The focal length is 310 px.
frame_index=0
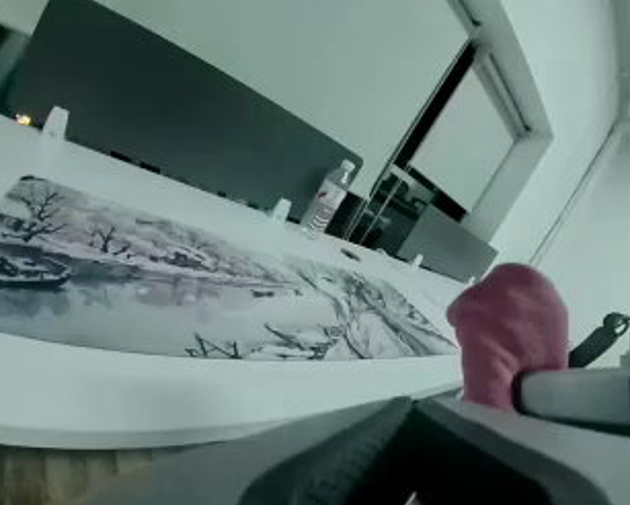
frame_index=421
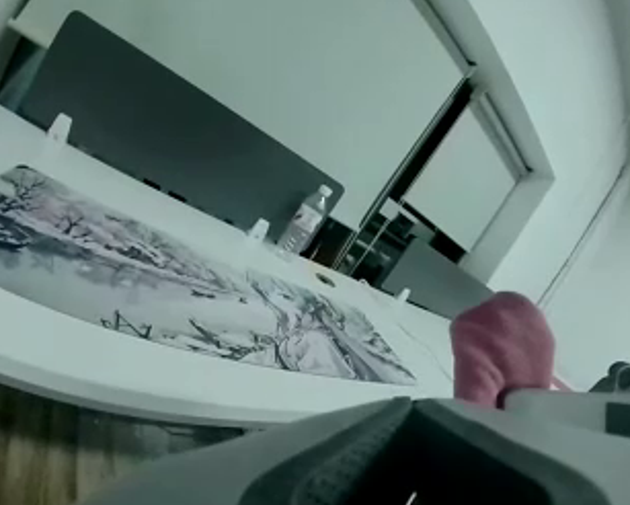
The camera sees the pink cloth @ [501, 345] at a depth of 14.7 centimetres.
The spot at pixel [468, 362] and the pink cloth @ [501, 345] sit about 2.2 centimetres from each other.
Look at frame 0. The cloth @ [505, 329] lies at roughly 13.1 centimetres from the camera.
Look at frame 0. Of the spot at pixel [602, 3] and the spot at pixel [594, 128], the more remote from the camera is the spot at pixel [594, 128].
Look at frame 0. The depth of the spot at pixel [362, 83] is 94.7 centimetres.
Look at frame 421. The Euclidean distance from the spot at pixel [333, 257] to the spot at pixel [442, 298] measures 53.7 centimetres.
